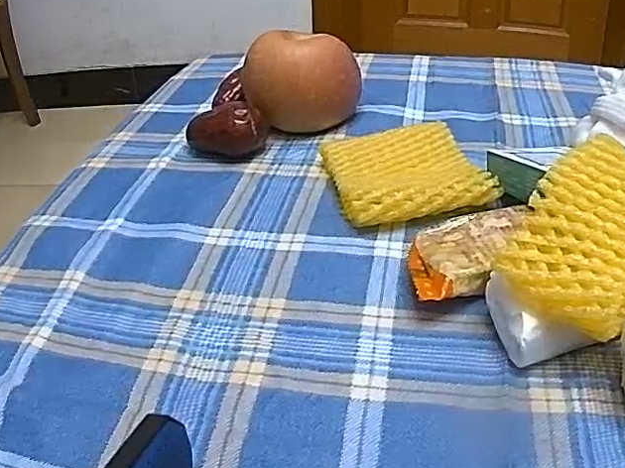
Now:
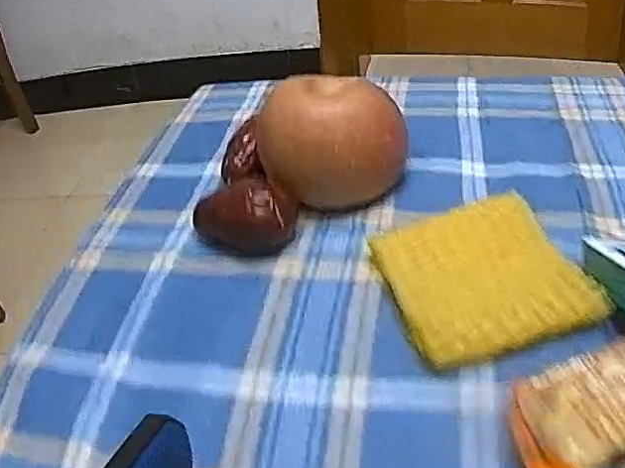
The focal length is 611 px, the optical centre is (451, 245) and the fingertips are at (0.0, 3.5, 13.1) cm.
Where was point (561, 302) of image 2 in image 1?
[461, 188]
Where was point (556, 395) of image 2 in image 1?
[444, 238]
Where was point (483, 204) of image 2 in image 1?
[414, 128]
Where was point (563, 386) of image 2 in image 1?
[452, 232]
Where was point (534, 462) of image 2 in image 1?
[420, 277]
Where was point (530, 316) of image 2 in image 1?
[436, 196]
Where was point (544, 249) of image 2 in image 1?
[456, 158]
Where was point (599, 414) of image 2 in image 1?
[474, 248]
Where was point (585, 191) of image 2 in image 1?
[502, 131]
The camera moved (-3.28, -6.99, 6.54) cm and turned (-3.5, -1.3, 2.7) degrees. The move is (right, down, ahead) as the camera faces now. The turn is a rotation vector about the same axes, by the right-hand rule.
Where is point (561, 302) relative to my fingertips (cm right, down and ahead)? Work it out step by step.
Same point in image 1: (461, 188)
Lens distortion: small
Without the rotation = (461, 188) rotated by (3.5, 1.3, -2.7) degrees = (471, 149)
Parallax in y = 149 − 302 = -153 px
Pixels from centre = 149 − 245 = -96 px
Depth = (focal length × move down − pixels from centre × move ahead) / parallax = (611 × (-6.99) − (-96) × 6.54) / (-153) = (-4270.89 − (-627.84)) / (-153) = -3643.05 / (-153) = 23.8 cm
Right of the camera = (x − centre x) × depth / focal length = (561 − 451) × 23.8 / 611 = 4.3 cm
Down from the camera = (y − centre y) × depth / focal length = (302 − 245) × 23.8 / 611 = 2.2 cm
Offset = (right, down, depth) − fingertips = (4.3, 2.2, 23.8) − (0.0, 3.5, 13.1) = (4.3, -1.3, 10.7) cm
Between the fingers? no
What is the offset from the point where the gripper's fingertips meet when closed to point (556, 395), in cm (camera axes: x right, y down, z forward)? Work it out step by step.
Same point in image 1: (444, 238)
Lens distortion: small
Without the rotation = (444, 238) rotated by (3.5, 1.3, -2.7) degrees = (457, 201)
Parallax in y = 201 − 395 = -194 px
Pixels from centre = 201 − 245 = -44 px
Depth = (focal length × move down − pixels from centre × move ahead) / parallax = (611 × (-6.99) − (-44) × 6.54) / (-194) = (-4270.89 − (-287.76)) / (-194) = -3983.13 / (-194) = 20.5 cm
Right of the camera ≈ 3.6 cm
Down from the camera ≈ 5.2 cm
Offset = (right, down, depth) − fingertips = (3.6, 5.2, 20.5) − (0.0, 3.5, 13.1) = (3.6, 1.7, 7.4) cm
Between the fingers? no
